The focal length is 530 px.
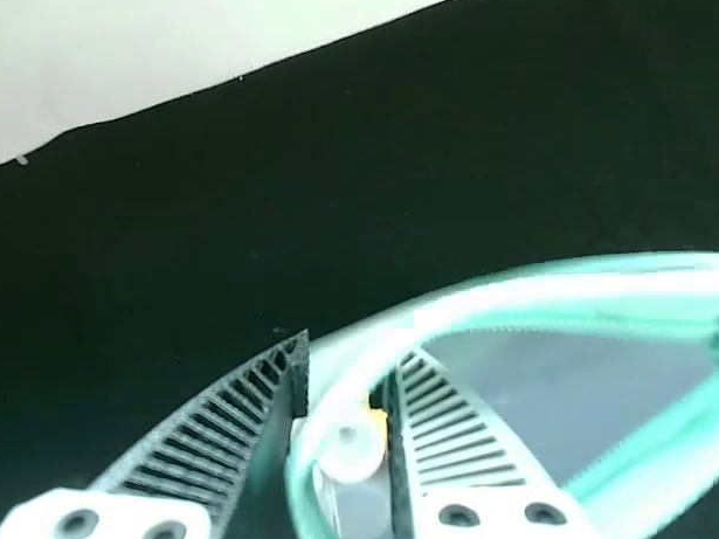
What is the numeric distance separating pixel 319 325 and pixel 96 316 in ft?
0.465

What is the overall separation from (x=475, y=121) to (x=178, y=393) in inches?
10.04

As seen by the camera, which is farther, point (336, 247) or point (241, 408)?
point (336, 247)

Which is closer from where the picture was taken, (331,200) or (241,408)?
(241,408)

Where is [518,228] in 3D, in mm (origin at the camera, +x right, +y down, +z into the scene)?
(99, -26, 334)

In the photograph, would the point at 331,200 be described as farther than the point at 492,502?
Yes

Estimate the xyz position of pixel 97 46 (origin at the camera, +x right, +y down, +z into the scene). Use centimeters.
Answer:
(-17.6, -15.0, 35.4)

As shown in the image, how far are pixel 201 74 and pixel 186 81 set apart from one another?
12mm

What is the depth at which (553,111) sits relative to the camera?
35.2cm

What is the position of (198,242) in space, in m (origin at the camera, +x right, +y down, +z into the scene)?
(-0.104, -0.017, 0.341)

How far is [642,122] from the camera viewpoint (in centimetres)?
35.0

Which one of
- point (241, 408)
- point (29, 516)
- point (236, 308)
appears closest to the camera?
point (29, 516)

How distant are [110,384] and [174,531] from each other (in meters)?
0.281

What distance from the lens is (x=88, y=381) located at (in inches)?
12.70

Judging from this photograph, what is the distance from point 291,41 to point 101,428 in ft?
0.916

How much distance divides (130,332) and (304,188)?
5.59 inches

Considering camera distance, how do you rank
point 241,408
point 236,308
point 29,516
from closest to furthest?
point 29,516, point 241,408, point 236,308

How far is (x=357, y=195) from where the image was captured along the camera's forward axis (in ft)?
1.122

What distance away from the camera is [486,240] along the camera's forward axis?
1.093ft

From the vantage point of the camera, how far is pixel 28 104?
36.1cm

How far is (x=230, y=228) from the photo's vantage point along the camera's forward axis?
13.45 inches

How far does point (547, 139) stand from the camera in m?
0.348

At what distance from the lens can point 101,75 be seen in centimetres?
36.3
